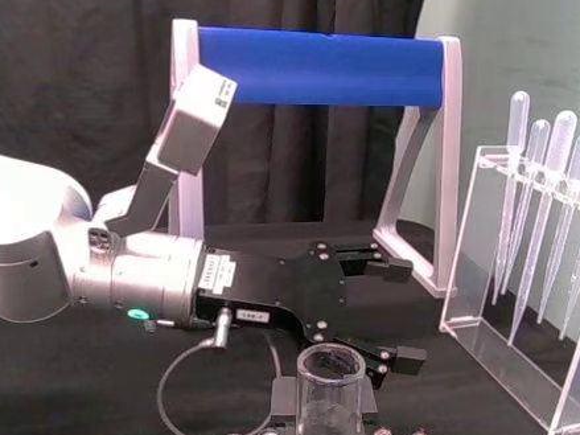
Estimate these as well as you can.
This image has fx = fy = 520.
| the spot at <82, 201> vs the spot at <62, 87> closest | the spot at <82, 201> |
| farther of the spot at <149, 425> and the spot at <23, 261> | the spot at <149, 425> |
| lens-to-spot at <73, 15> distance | 1032 mm |
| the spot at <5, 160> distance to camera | 365 mm |
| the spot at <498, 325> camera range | 527 mm |
